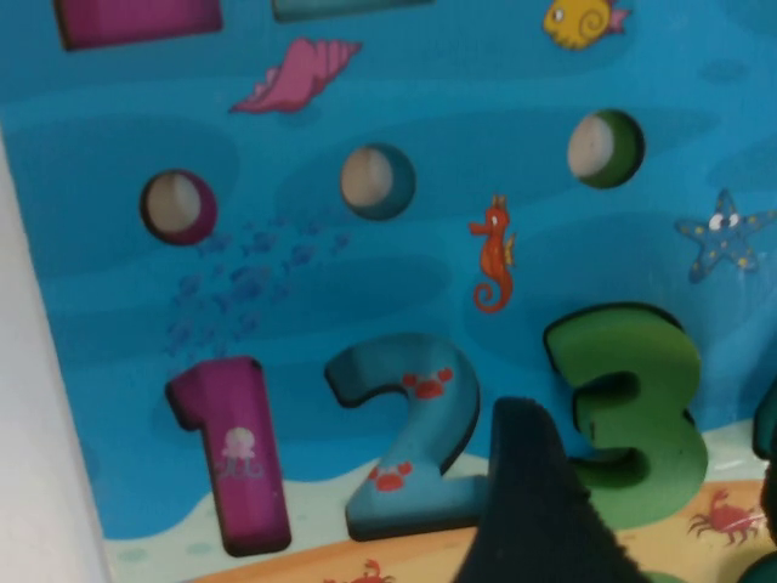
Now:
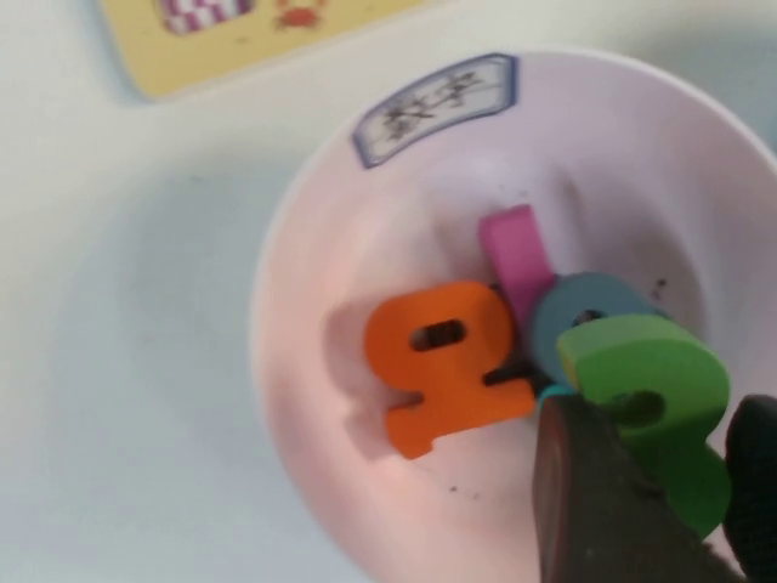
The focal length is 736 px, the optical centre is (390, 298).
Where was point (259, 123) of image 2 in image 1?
out of view
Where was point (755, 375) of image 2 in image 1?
out of view
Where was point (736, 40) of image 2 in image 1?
out of view
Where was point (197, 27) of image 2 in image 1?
out of view
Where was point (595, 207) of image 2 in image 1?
out of view
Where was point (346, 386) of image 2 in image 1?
out of view
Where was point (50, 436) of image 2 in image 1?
out of view
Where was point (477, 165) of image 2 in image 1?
out of view
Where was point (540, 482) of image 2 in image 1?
on the gripper
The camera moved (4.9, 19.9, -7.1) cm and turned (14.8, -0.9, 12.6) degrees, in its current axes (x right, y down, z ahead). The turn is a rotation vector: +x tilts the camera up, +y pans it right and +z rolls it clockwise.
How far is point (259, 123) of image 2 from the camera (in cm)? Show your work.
In image 1: out of view, so can't triangulate
Estimated depth ≈ 19.6 cm
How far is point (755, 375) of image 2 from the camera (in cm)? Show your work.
In image 1: out of view, so can't triangulate
Estimated depth ≈ 17.0 cm
